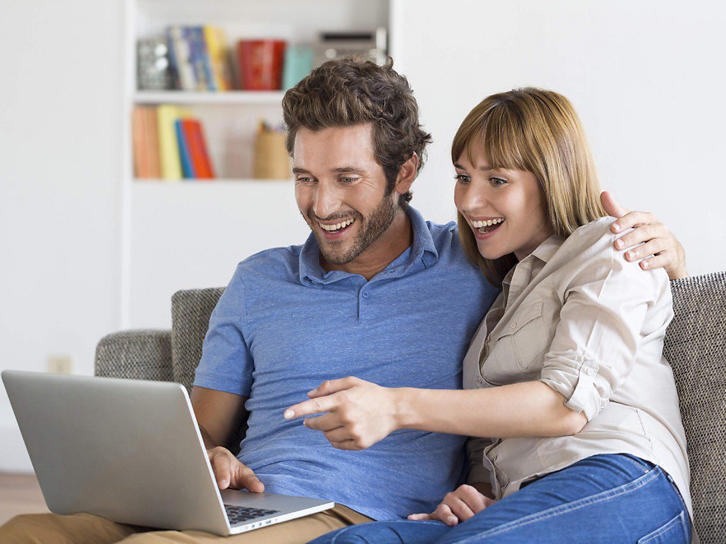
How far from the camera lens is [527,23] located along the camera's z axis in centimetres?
324

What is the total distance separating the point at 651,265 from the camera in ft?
4.60

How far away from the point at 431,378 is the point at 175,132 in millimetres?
2309

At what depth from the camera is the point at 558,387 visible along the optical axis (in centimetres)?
130

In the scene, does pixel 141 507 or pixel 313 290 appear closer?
pixel 141 507

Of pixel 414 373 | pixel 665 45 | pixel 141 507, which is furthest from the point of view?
pixel 665 45

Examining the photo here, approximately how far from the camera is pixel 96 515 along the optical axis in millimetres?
1389

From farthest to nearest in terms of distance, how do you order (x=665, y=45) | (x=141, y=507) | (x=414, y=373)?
(x=665, y=45), (x=414, y=373), (x=141, y=507)

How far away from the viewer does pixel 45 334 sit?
12.0 ft

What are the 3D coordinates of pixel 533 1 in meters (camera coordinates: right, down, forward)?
(0.62, -0.99, 3.23)

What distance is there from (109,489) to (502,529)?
59cm

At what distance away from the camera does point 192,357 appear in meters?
1.83

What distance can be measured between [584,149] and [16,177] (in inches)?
110

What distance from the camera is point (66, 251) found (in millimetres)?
3615

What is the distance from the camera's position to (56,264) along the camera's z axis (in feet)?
11.9

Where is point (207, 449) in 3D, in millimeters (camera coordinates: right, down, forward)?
(-289, 329, 1625)

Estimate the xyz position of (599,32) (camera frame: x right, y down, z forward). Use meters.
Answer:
(0.86, -0.87, 3.19)

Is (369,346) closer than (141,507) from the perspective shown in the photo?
No

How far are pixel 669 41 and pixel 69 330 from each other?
2.60 meters

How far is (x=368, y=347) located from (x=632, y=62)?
2029 mm

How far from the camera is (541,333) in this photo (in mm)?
1432

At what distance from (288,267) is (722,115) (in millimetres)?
2049
